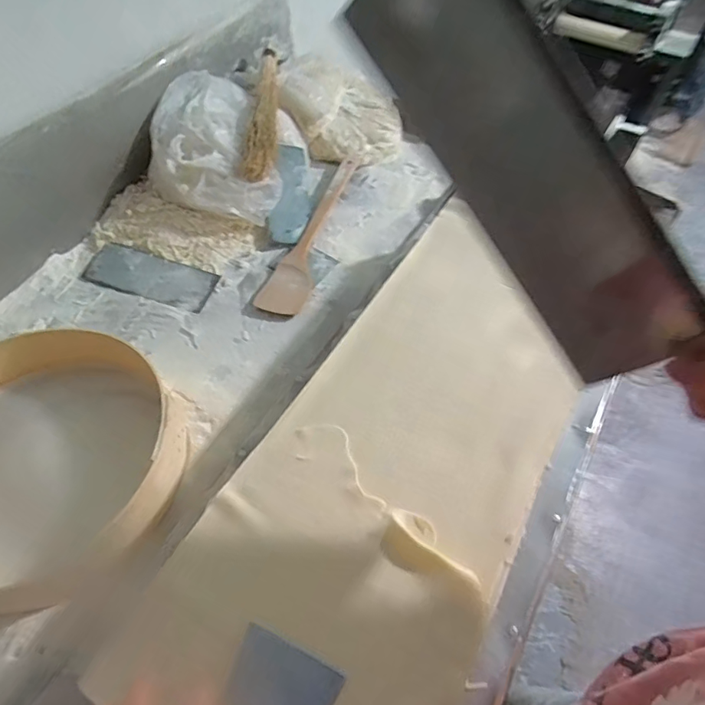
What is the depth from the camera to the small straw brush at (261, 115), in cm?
83.1
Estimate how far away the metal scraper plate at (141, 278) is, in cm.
74.8
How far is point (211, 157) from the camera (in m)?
0.75
